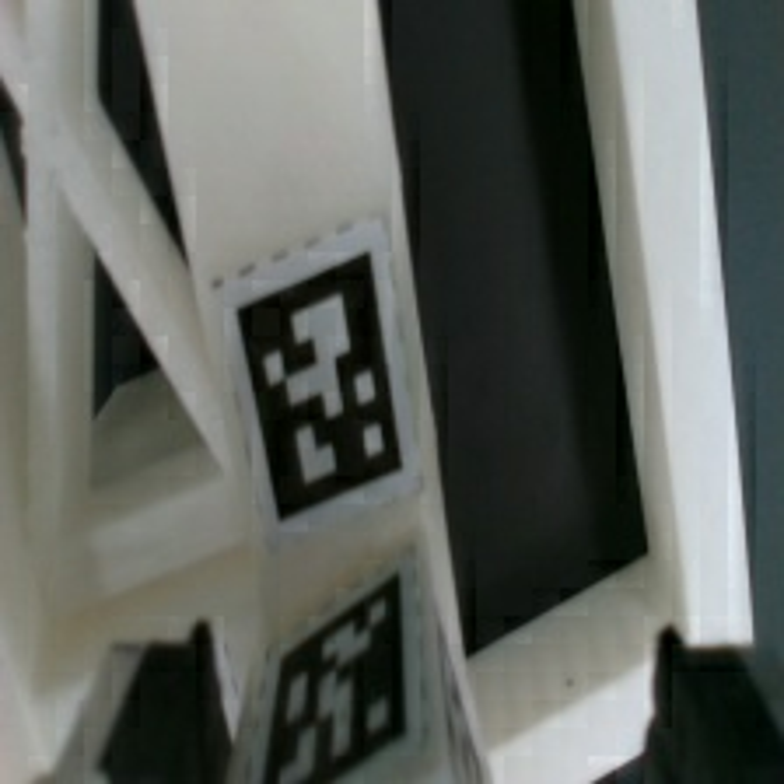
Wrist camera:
Let's figure out how wide the black-and-white square tag at (x=320, y=369) is. Measure in centimetres. Reply in plain English. Around 2.5 cm across.
So how far away from us is the black-and-white square tag at (x=320, y=369) in this picture? Measure in centimetres. Reply in plain English. Looks like 8.3 cm.
